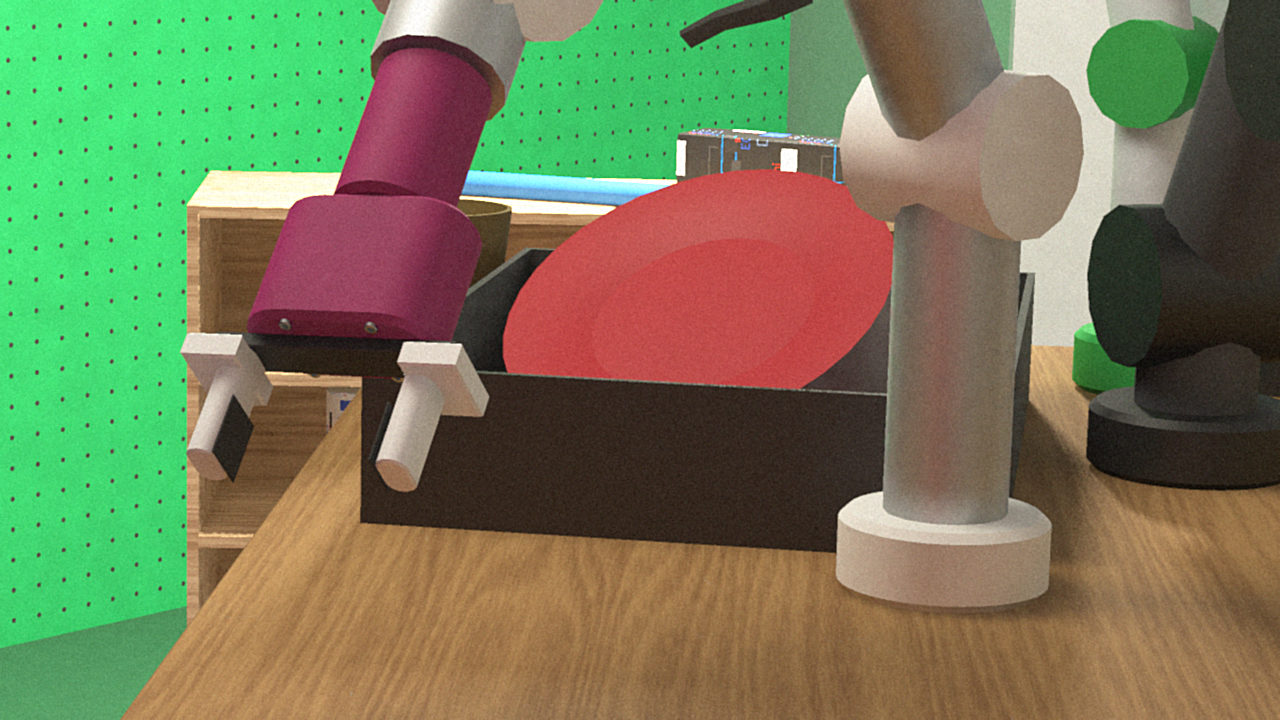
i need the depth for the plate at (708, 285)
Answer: 5.3 feet
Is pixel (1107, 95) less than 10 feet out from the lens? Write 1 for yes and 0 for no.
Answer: 1
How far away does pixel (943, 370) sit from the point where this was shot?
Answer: 4.3 feet
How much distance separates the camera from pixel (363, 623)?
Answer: 4.2 feet
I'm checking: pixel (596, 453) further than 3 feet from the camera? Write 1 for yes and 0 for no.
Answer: 1
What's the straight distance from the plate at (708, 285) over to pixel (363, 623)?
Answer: 1.3 feet
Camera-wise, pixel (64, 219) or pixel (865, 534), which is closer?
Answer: pixel (865, 534)
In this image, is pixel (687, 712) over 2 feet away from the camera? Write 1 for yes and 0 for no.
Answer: 1
